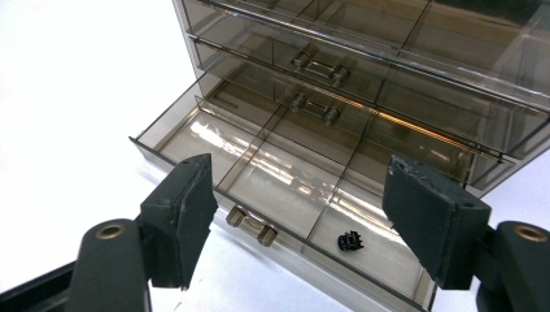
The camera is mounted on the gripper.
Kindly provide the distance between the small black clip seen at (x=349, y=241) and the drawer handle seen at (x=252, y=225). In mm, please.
~65 mm.
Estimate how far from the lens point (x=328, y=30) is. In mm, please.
~153 mm.
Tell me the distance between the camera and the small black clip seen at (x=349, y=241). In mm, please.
~185 mm.
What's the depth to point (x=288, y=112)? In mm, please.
~259 mm.
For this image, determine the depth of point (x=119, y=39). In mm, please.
~332 mm.
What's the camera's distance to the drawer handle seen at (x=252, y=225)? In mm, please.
~184 mm.
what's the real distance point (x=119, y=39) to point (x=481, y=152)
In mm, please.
~372 mm.
